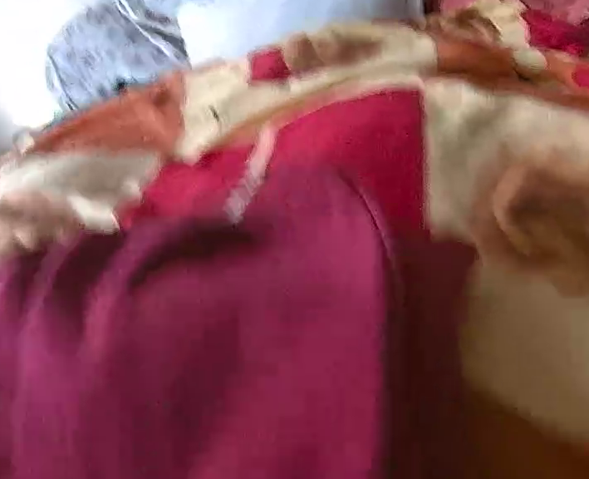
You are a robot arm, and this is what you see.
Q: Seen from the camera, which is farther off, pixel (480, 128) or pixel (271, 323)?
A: Pixel (480, 128)
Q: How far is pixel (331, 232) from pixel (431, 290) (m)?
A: 0.048 m
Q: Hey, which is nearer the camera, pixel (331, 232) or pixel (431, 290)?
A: Pixel (431, 290)
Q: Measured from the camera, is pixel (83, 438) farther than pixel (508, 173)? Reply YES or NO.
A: NO
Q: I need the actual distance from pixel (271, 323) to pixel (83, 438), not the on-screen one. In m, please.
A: 0.095 m
